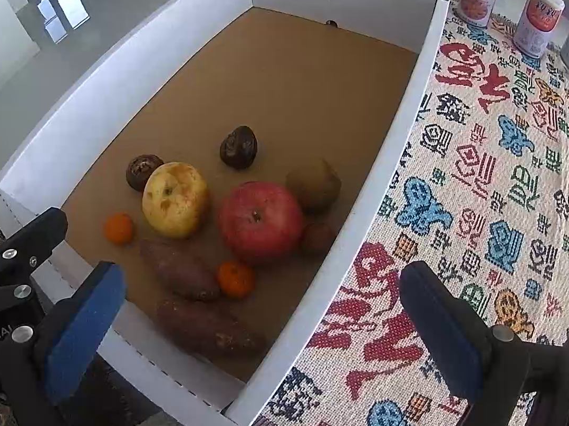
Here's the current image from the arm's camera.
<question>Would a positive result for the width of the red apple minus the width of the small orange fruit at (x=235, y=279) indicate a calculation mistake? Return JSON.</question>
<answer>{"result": "no"}</answer>
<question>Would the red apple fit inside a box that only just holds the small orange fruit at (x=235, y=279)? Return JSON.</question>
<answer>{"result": "no"}</answer>
